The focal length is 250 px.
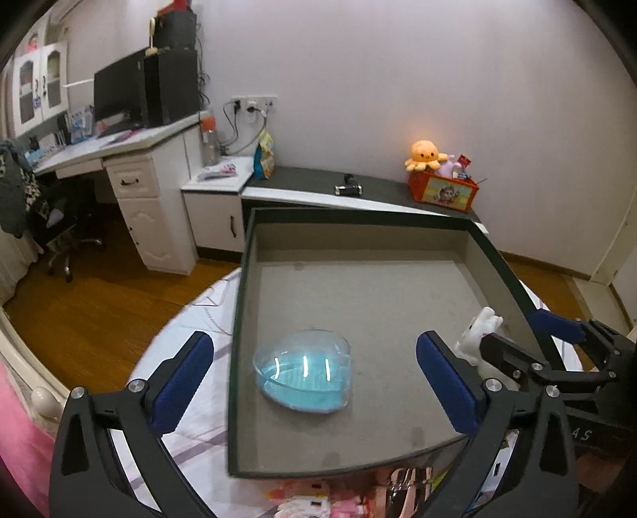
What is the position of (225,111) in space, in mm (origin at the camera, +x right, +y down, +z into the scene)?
(-455, -789, 1059)

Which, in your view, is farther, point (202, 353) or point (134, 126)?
point (134, 126)

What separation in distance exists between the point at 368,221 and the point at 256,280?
13.9 centimetres

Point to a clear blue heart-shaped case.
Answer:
(305,373)

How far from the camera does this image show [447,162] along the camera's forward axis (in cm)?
97.1

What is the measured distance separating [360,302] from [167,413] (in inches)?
7.98

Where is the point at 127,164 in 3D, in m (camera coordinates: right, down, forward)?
(-0.750, -0.394, 0.728)

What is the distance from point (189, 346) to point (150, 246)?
1.228 m

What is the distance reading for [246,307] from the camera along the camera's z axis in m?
0.190

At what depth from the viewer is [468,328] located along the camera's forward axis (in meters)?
0.176

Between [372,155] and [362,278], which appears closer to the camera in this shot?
[362,278]

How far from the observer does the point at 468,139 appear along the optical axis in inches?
39.95

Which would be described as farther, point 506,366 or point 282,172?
point 282,172

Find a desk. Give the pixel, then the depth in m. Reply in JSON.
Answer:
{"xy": [131, 167], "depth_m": 0.741}

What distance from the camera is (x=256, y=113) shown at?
1.064 metres

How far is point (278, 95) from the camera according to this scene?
1008mm

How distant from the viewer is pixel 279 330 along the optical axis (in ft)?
0.677

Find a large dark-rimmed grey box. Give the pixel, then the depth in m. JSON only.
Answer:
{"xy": [239, 303], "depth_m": 0.172}

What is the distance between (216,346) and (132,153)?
0.956m

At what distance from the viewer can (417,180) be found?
108.8 cm
